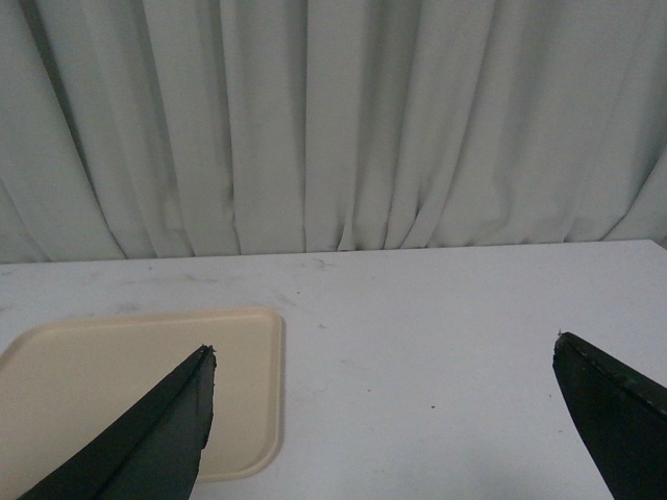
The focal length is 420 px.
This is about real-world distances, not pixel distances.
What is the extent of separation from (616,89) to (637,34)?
59 millimetres

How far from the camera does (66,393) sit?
41.5 centimetres

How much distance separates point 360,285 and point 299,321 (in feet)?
0.350

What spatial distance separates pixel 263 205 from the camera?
0.573 metres

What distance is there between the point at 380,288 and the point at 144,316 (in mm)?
303

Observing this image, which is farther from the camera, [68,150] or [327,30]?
[68,150]

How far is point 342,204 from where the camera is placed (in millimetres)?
583

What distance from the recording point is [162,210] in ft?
1.887

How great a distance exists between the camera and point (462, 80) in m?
0.484

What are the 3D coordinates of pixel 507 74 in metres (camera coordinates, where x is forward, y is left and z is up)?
(0.496, -0.208, 0.218)

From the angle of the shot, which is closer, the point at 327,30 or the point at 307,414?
the point at 307,414

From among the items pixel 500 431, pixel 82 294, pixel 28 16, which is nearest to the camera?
pixel 500 431

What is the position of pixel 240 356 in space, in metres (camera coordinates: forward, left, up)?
(0.456, 0.103, -0.112)

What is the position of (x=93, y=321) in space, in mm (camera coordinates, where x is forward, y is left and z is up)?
(502, 294, -81)

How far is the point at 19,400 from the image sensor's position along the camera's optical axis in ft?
1.339

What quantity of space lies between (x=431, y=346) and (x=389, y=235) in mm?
211

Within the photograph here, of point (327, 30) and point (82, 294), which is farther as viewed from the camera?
point (82, 294)

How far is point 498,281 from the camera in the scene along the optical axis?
573mm

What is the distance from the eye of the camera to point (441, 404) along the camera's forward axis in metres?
0.400

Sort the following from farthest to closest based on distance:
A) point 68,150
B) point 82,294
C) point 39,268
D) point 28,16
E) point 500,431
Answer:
point 39,268 > point 82,294 > point 68,150 > point 28,16 > point 500,431

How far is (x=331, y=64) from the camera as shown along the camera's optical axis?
46.4cm

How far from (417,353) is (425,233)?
226mm

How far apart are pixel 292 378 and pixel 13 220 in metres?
0.465
